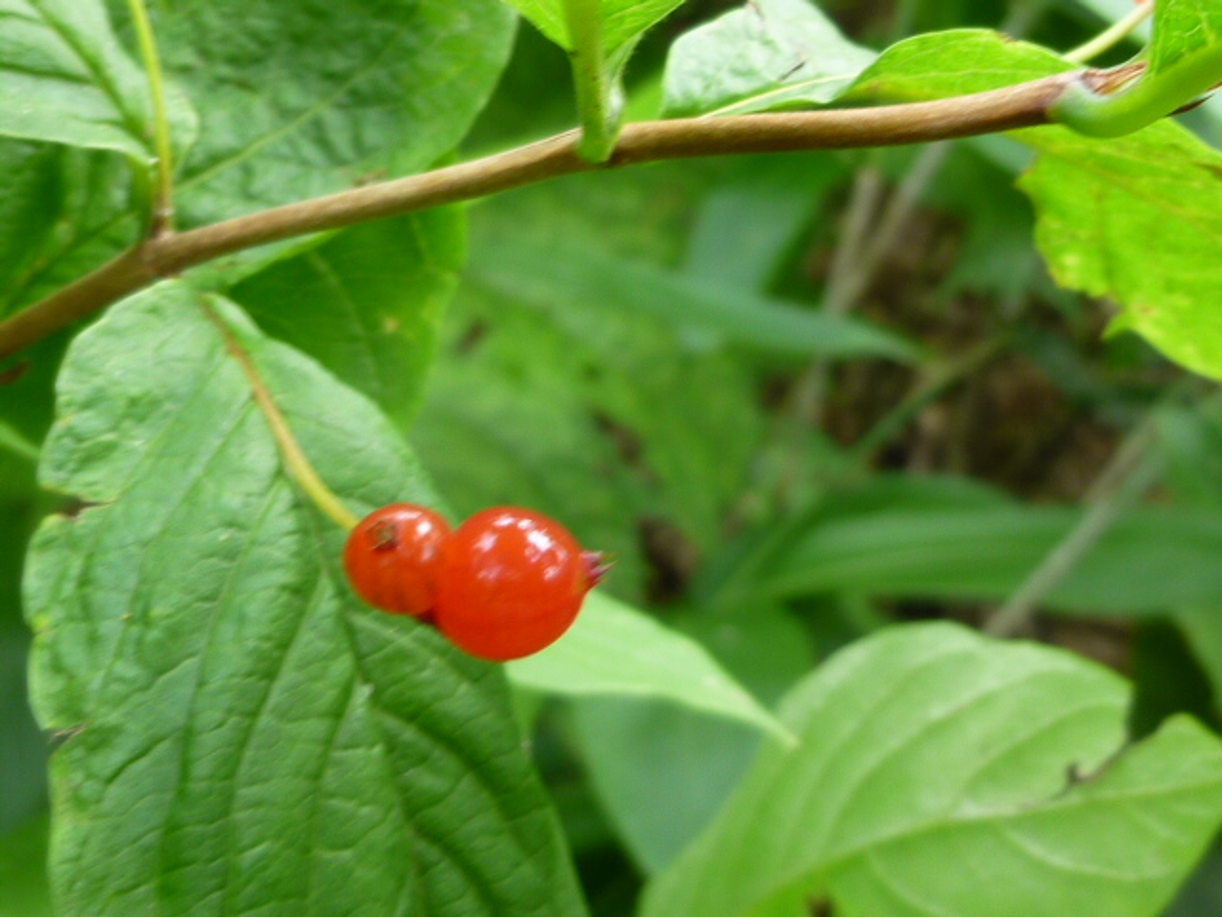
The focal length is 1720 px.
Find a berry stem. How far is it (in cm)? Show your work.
Position in the image: (285, 432)
Opposite edges: (205, 304), (344, 530)
Size in the image = sqrt((344 - 205)**2 + (530 - 304)**2) = 265 px
Actual size ~ 1.4 cm
Distance = focal length * actual size / size in the image = 1720 * 1.4 / 265 = 9.1 cm
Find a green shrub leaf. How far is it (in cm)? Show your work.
Position in the image: (638, 665)
Opposite edges: (510, 663), (791, 736)
Size in the image = sqrt((791 - 510)**2 + (736 - 663)**2) = 290 px
Actual size ~ 2.0 cm
Distance = focal length * actual size / size in the image = 1720 * 2.0 / 290 = 11.9 cm
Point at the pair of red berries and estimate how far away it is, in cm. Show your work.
Position in the image: (474, 575)
Opposite edges: (344, 553), (585, 595)
Size in the image = sqrt((585 - 344)**2 + (595 - 553)**2) = 245 px
Actual size ~ 1.2 cm
Distance = focal length * actual size / size in the image = 1720 * 1.2 / 245 = 8.4 cm
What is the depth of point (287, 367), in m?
0.091
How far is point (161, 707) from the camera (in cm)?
8.4
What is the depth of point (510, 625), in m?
0.081
